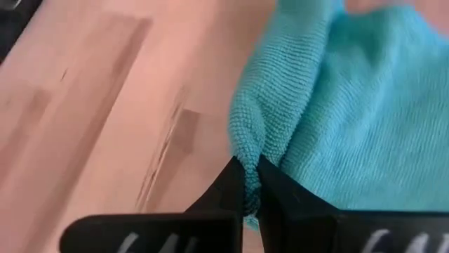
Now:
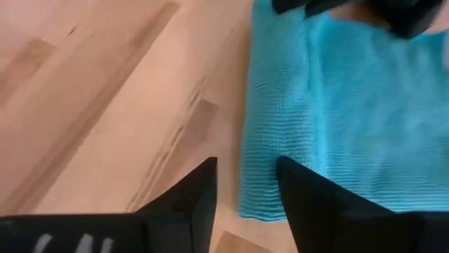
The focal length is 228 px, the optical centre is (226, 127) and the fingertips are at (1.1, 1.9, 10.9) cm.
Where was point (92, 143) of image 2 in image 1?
[90, 175]
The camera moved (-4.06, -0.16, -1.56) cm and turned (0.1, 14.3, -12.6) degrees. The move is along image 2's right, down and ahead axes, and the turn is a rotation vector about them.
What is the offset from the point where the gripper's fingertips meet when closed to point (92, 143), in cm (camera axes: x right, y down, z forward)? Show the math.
Match in image 1: (90, 175)
Lens distortion: small
Corrected for the turn = (90, 175) rotated by (-0.1, -14.3, 12.6) degrees = (-12, 141)
Parallax in x = -12 - 92 = -104 px
Pixels from centre = -12 - 226 = -238 px
Depth = (focal length × move right - pixels from centre × move ahead) / parallax = (228 × (-4.06) - (-238) × (-1.56)) / (-104) = (-925.68 - 371.28) / (-104) = -1296.96 / (-104) = 12.5 cm
Right of the camera = (x - centre x) × depth / focal length = (92 - 226) × 12.5 / 228 = -7.3 cm
Down from the camera = (y - centre y) × depth / focal length = (143 - 127) × 12.5 / 228 = 0.9 cm
Offset = (right, down, depth) - fingertips = (-7.3, 0.9, 12.5) - (1.1, 1.9, 10.9) = (-8.4, -1.0, 1.6) cm
Between the fingers? no
